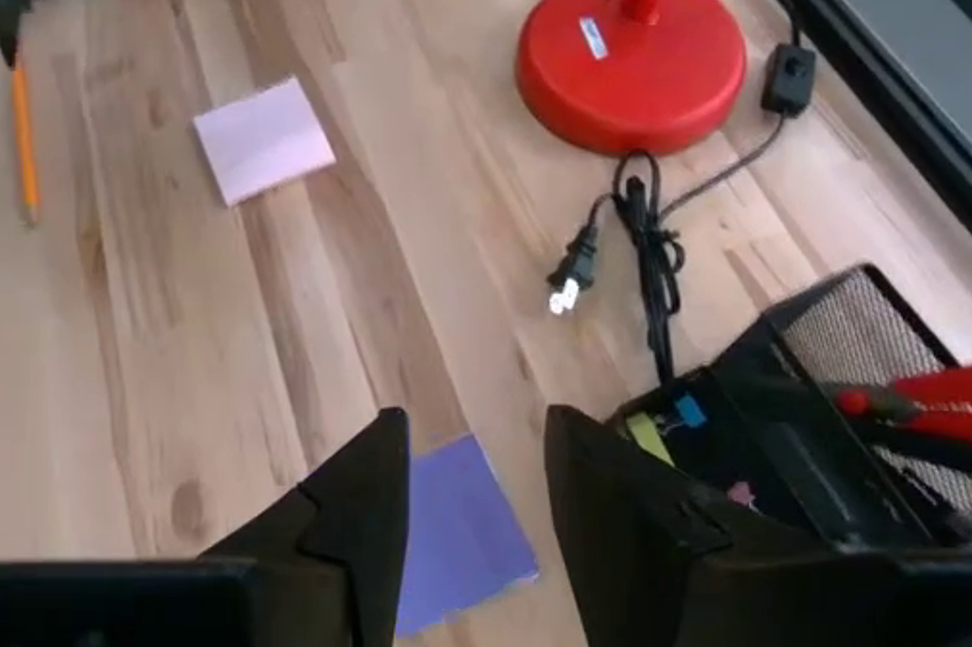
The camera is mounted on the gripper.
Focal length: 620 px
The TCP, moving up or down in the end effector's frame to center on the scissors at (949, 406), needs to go 5.4 centimeters down.
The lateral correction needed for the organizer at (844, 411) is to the right.
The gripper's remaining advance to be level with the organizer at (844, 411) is 13.0 centimeters.
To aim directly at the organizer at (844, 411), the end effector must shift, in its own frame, down.
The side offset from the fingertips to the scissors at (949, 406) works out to 18.7 centimeters to the right.
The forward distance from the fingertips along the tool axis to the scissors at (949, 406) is 11.0 centimeters.
